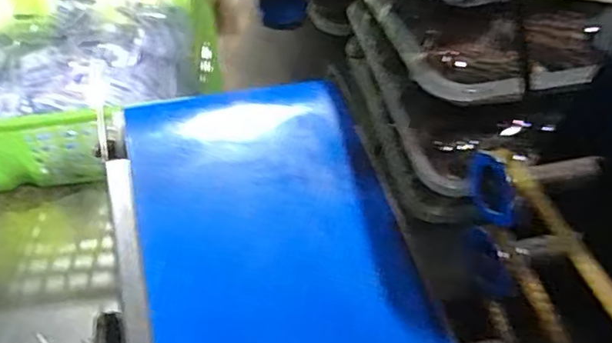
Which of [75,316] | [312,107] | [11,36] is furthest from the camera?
[11,36]

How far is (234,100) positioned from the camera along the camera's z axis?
0.383 meters

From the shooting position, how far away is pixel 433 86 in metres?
0.397

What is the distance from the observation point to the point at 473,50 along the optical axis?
1.307ft

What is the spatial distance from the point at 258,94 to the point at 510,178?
0.587 feet

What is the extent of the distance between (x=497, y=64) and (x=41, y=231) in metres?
0.359

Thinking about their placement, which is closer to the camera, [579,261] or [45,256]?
[579,261]

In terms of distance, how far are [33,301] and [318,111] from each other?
0.254 metres

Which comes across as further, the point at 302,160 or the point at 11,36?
the point at 11,36

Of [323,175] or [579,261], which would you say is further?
[323,175]

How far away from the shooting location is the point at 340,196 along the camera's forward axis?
33.3cm

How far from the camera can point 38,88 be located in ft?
1.646

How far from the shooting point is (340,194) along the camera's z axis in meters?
0.334

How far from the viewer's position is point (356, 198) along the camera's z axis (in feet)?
1.094

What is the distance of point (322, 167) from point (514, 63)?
0.477 ft

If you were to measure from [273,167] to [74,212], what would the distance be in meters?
0.226

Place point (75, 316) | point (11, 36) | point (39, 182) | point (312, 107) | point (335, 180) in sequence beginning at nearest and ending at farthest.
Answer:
point (335, 180), point (312, 107), point (75, 316), point (39, 182), point (11, 36)

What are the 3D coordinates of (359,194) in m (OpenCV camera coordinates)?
(0.028, 0.012, 0.335)

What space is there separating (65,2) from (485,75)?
0.395m

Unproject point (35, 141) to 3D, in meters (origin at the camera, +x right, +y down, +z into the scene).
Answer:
(-0.204, -0.023, 0.433)

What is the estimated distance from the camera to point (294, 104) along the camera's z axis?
1.256 feet

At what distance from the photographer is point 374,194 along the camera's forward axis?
1.104ft

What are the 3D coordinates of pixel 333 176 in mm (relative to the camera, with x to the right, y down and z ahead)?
(15, 2, 341)
